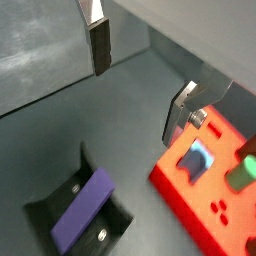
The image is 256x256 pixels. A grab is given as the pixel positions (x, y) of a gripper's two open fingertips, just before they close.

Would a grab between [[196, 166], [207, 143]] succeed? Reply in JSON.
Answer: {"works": false, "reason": "finger_hits_object"}

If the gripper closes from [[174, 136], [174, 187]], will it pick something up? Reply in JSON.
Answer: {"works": false, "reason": "slips"}

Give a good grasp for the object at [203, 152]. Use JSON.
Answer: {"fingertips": [[175, 144], [211, 185]]}

